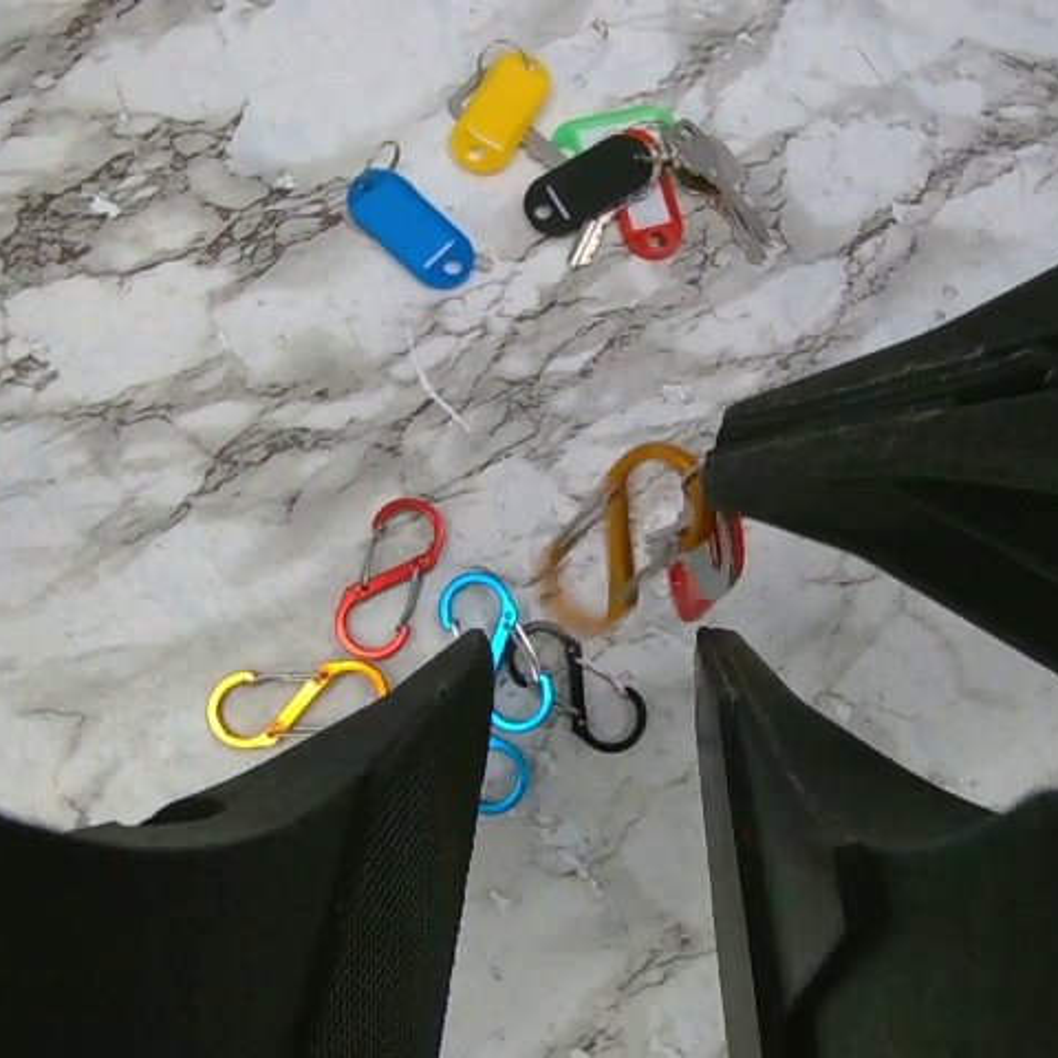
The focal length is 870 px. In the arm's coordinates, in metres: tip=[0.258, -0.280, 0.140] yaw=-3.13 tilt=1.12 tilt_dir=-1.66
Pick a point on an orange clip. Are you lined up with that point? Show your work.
Orange clip: at (311, 682)
Where the gripper would land if it went straight down: (532, 689)
Offset right in the picture ≈ -0.064 m
Offset up in the picture ≈ 0.002 m
Picture right, in the arm's axes = (cos(yaw), sin(yaw)) = (cos(-3.13), sin(-3.13)) = (-1.000, -0.012)
Picture up, in the arm's axes = (-sin(yaw), cos(yaw)) = (0.012, -1.000)
Move = offset right * picture right + offset up * picture up = -0.064 * (-1.000, -0.012) + 0.002 * (0.012, -1.000) = (0.064, -0.001) m
New position = tip + move = (0.258, -0.280) + (0.064, -0.001) = (0.322, -0.281) m
Distance to move = sqrt(0.064^2 + (-0.001)^2) = 0.064 m
Lined up (within 0.02 m)? 0.064 >= 0.02, so no
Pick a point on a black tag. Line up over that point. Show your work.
Black tag: at (616, 170)
Where the gripper would land if it went straight down: (532, 689)
Offset right in the picture ≈ 0.026 m
Offset up in the picture ≈ 0.178 m
Picture right, in the arm's axes = (cos(yaw), sin(yaw)) = (cos(-3.13), sin(-3.13)) = (-1.000, -0.012)
Picture up, in the arm's axes = (-sin(yaw), cos(yaw)) = (0.012, -1.000)
Move = offset right * picture right + offset up * picture up = 0.026 * (-1.000, -0.012) + 0.178 * (0.012, -1.000) = (-0.024, -0.178) m
New position = tip + move = (0.258, -0.280) + (-0.024, -0.178) = (0.234, -0.458) m
Distance to move = sqrt((-0.024)^2 + (-0.178)^2) = 0.180 m
Already lined up (within 0.02 m)? 0.180 >= 0.02, so no
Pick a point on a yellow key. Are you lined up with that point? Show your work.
Yellow key: at (499, 115)
Where the gripper would land if it went straight down: (532, 689)
Offset right in the picture ≈ -0.015 m
Offset up in the picture ≈ 0.197 m
Picture right, in the arm's axes = (cos(yaw), sin(yaw)) = (cos(-3.13), sin(-3.13)) = (-1.000, -0.012)
Picture up, in the arm's axes = (-sin(yaw), cos(yaw)) = (0.012, -1.000)
Move = offset right * picture right + offset up * picture up = -0.015 * (-1.000, -0.012) + 0.197 * (0.012, -1.000) = (0.017, -0.197) m
New position = tip + move = (0.258, -0.280) + (0.017, -0.197) = (0.275, -0.477) m
Distance to move = sqrt(0.017^2 + (-0.197)^2) = 0.198 m
Lined up (within 0.02 m)? 0.198 >= 0.02, so no
